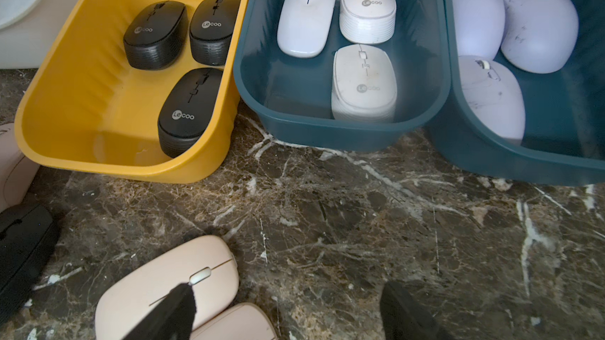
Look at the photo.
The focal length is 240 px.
Which direction, left or right, aligns the end effector with the yellow box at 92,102? Reply in plain English. -> The answer is left.
How far are the pincers' tips from the black mouse at 188,105? Reply in plain English. -> Around 0.180 m, I'd say.
What lateral offset separates the white mouse at 306,14 from the gripper's fingertips? Reply in plain English. -> It's 0.018 m to the right.
How far is the white mouse at 306,14 displaced vertically from the end effector's aim, in the end effector frame? Reply in plain English. -> You need 0.104 m up.
